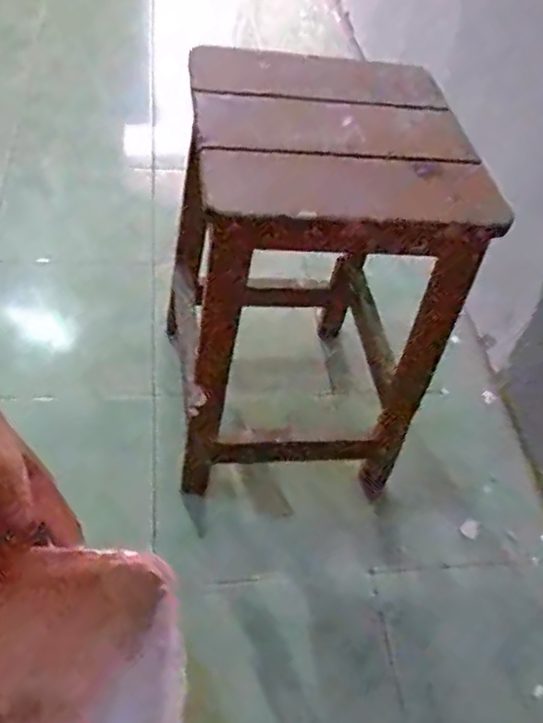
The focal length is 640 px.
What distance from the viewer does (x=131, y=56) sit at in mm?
1799

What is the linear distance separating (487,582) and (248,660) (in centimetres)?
35.0

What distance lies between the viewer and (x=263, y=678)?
0.835 metres

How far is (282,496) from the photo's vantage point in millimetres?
963

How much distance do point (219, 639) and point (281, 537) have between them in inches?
6.39

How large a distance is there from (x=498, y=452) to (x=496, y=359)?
163 mm

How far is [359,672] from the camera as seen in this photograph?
85.0 centimetres

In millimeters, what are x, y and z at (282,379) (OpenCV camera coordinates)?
(20, 32, 1141)

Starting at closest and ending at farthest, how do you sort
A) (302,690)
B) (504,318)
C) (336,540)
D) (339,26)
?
(302,690) < (336,540) < (504,318) < (339,26)

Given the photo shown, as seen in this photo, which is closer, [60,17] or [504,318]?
[504,318]

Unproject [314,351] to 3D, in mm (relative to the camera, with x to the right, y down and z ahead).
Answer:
(73, -17, 1083)

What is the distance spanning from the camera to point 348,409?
1.070 meters

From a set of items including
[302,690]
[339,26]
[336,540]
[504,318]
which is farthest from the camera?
[339,26]

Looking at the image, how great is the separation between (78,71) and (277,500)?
1.420 meters

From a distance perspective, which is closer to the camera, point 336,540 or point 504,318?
point 336,540

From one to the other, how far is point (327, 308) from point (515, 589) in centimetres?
49.3

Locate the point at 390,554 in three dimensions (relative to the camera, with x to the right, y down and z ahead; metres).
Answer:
(0.173, 0.279, 0.940)

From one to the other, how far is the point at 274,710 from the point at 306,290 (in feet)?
1.980

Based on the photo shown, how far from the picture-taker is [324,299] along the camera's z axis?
103.0 cm

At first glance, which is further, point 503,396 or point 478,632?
point 503,396

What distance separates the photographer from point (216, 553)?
92.3cm

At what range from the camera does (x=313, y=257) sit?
101.4 centimetres

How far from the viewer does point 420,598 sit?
90.8 centimetres
